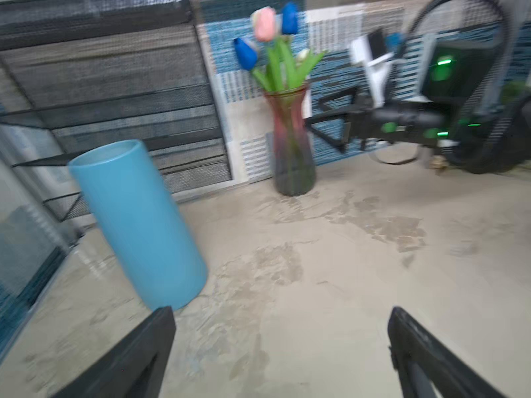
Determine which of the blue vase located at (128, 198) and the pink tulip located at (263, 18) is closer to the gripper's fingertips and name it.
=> blue vase
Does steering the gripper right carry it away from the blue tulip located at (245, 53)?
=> Yes
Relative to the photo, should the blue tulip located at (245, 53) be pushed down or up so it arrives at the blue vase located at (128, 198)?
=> down
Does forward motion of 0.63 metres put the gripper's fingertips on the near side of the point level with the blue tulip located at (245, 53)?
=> No
